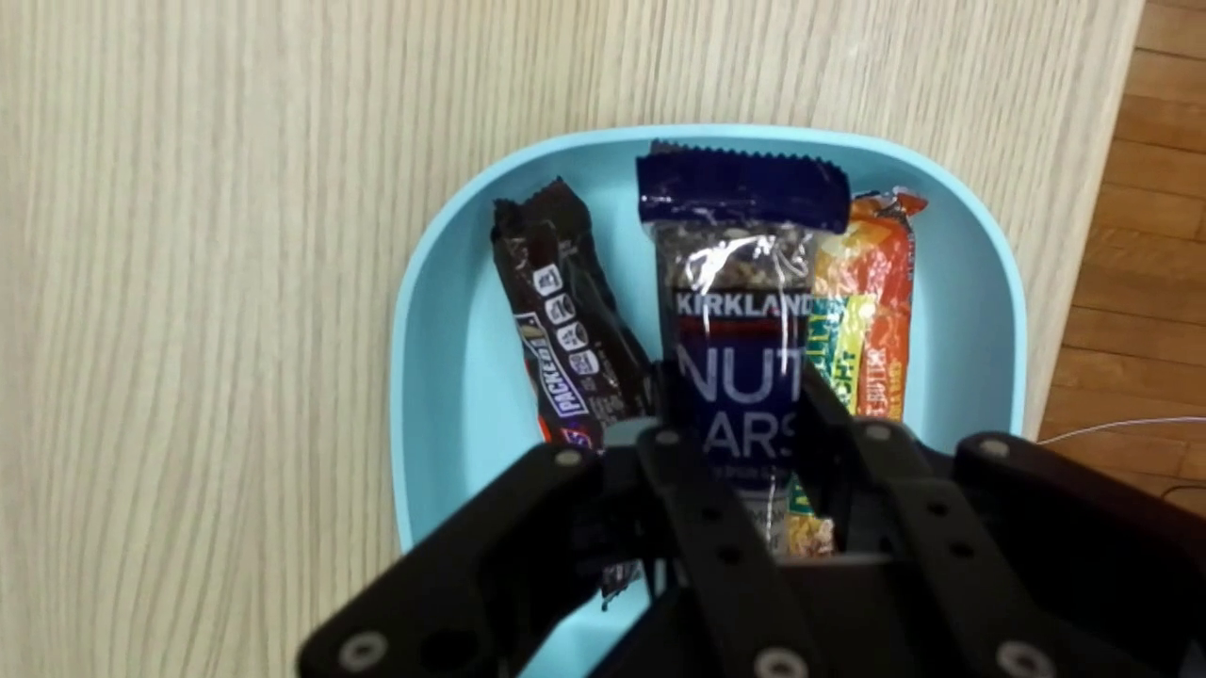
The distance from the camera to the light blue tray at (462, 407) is 22.7 centimetres.
